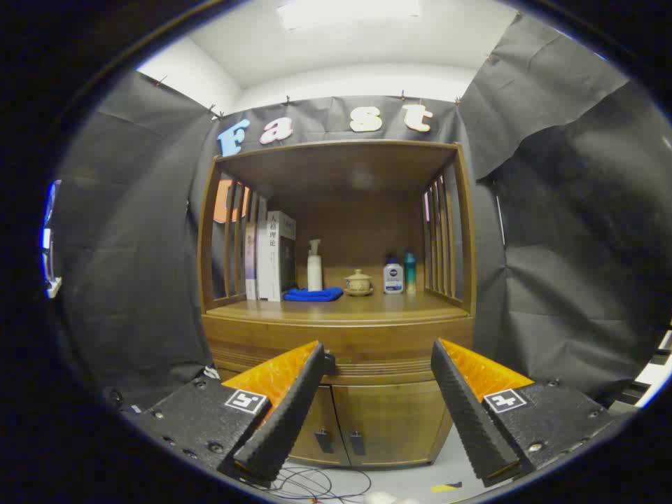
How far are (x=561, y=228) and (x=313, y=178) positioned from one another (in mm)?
905

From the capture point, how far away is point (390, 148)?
1.335 feet

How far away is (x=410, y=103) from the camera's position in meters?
1.11

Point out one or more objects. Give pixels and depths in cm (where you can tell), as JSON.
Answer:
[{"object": "floor", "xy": [409, 479]}, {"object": "white pump bottle", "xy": [313, 266], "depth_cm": 69.1}, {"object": "small lidded pot", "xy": [358, 283], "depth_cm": 63.9}, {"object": "counter", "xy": [374, 306], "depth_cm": 48.9}, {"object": "blue cloth", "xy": [313, 295], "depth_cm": 58.1}, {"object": "cabinet", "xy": [339, 336], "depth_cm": 35.9}]

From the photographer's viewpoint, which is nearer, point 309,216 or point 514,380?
point 514,380

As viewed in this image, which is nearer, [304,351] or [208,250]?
[304,351]

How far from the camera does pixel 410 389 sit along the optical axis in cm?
32.1

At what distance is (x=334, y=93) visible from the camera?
1.23 m

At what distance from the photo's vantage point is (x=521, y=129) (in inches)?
19.52

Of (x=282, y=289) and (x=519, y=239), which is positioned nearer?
(x=282, y=289)

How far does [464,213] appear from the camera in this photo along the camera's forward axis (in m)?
0.35

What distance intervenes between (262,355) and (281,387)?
1.125 feet

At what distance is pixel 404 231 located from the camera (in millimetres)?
700

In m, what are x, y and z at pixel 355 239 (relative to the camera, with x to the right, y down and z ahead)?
(0.061, -0.048, 0.721)

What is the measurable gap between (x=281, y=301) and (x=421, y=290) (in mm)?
429

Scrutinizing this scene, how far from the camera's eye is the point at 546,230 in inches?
23.79

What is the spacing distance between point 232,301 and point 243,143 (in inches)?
47.29

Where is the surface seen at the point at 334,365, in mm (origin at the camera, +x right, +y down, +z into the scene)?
(-12, 222, 341)
